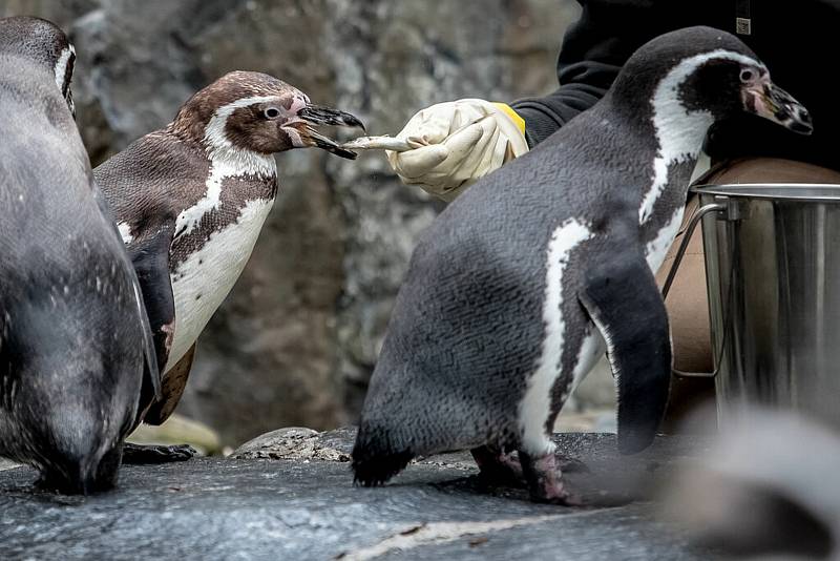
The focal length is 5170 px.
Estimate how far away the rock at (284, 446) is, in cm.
574.8
